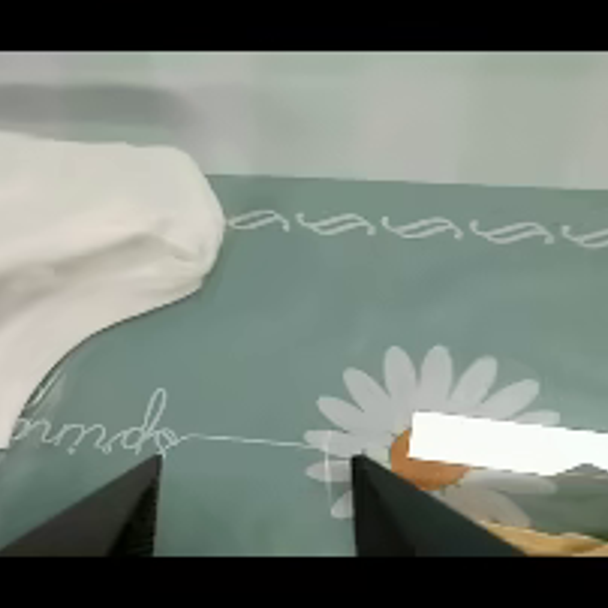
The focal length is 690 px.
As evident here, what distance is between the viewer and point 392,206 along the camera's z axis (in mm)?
289

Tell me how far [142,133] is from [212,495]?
0.189m

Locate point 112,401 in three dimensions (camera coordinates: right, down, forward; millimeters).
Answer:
(-97, 49, 341)

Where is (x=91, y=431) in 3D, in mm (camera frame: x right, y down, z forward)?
(-111, 67, 350)

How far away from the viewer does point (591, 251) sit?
29.0 cm

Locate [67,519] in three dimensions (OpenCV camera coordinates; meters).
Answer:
(-0.050, 0.046, 0.142)

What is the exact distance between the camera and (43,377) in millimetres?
339

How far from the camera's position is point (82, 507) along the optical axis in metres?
0.148

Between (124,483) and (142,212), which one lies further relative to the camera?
(142,212)

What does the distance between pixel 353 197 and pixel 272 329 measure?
7.1 centimetres

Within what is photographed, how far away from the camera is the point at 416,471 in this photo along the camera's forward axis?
0.340m

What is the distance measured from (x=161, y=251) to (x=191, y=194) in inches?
1.18

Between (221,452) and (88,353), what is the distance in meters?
0.084

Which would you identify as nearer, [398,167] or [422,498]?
[422,498]

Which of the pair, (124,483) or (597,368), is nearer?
(124,483)

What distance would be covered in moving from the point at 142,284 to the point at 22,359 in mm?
79

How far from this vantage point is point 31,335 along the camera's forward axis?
0.328m

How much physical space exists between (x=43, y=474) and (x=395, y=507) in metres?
0.268

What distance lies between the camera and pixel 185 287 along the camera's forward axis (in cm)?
31.0

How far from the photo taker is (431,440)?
333mm

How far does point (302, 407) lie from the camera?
0.332 m
